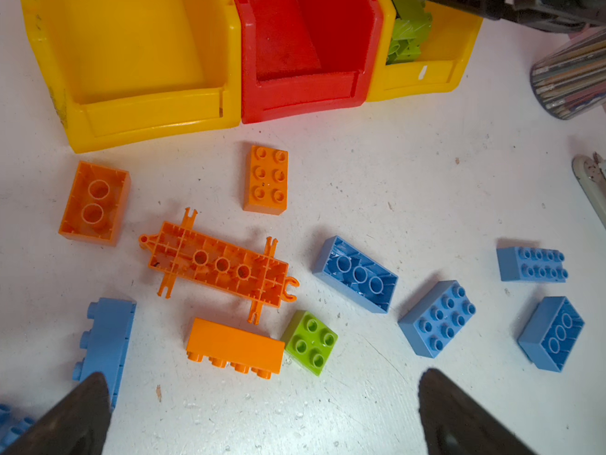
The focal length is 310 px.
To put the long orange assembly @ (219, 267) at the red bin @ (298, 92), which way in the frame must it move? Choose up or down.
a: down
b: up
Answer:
b
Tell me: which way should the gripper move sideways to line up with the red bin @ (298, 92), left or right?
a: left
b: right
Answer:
b
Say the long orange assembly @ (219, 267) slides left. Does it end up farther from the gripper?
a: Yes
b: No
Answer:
a
